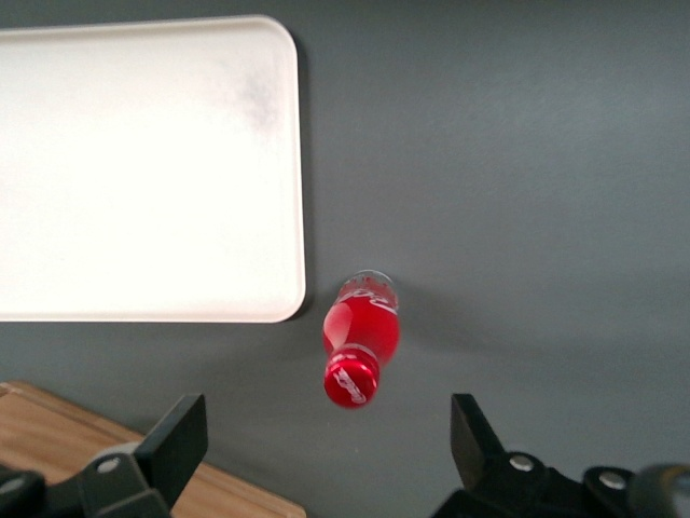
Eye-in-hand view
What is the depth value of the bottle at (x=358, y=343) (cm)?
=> 21.9
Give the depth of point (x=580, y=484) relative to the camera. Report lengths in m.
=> 0.097
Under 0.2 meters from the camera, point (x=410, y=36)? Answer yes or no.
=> No
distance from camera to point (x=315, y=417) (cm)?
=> 40.1
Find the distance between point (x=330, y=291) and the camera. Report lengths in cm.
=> 38.6
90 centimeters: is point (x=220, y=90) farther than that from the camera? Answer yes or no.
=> No
